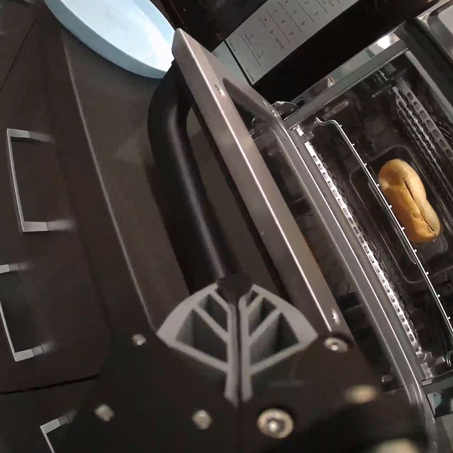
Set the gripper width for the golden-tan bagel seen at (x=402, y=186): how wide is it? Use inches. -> approximately 1.6 in
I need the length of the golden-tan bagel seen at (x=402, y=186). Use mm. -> approximately 105 mm
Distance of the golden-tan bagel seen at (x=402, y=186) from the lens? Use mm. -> approximately 299 mm
